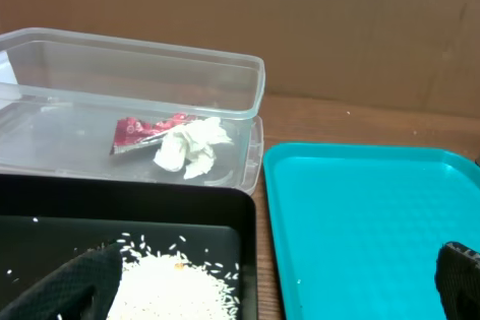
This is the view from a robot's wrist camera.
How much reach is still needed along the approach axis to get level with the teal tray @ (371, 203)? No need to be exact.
9 inches
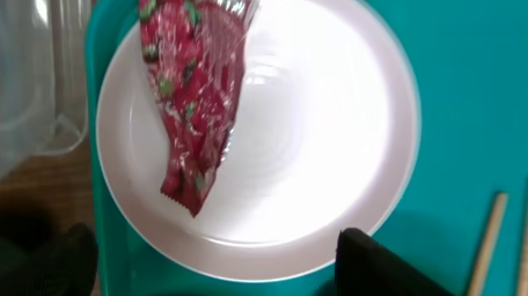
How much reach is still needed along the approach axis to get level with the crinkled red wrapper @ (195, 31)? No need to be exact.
5 inches
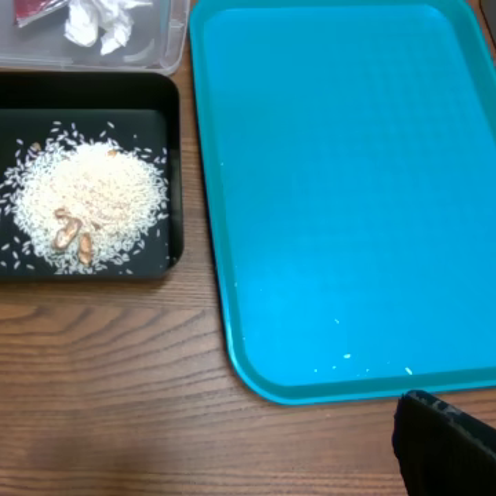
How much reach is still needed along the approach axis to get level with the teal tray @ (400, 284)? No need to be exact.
10 inches
